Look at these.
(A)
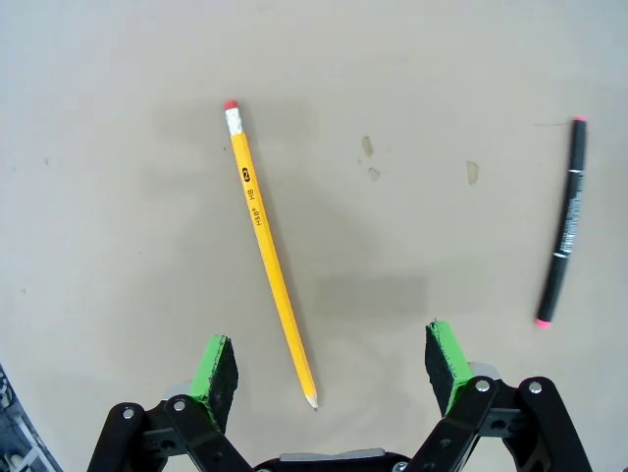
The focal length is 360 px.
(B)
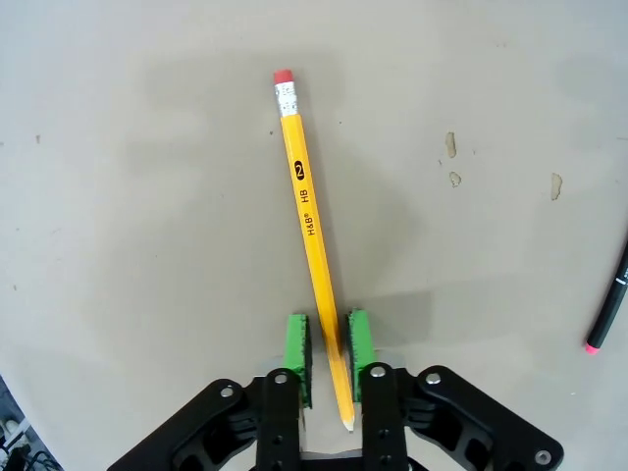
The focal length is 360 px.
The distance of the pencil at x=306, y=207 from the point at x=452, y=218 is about 2.5 inches.
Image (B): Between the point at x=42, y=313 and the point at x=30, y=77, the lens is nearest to the point at x=30, y=77.
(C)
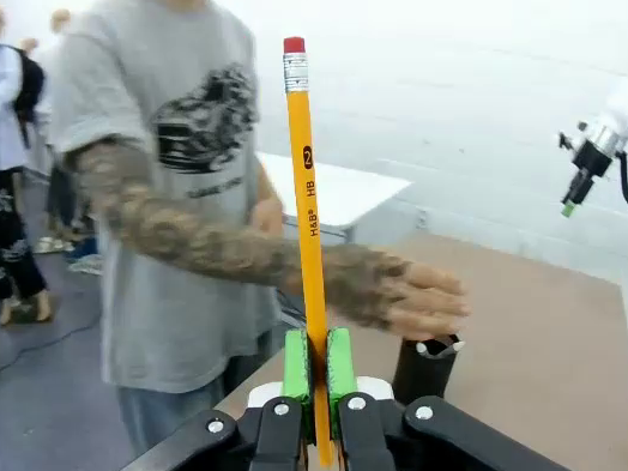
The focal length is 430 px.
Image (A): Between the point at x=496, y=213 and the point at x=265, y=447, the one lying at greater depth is the point at x=265, y=447.
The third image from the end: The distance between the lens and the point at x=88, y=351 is 7.9 inches.
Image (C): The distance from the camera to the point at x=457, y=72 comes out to 71.0 inches.
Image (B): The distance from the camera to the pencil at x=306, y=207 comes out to 5.4 inches.
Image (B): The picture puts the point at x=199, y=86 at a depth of 5.1 inches.
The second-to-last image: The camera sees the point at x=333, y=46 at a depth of 4.9 inches.
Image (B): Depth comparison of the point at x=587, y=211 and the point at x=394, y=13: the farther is the point at x=587, y=211.
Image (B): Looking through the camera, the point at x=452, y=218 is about 5.7 inches away.
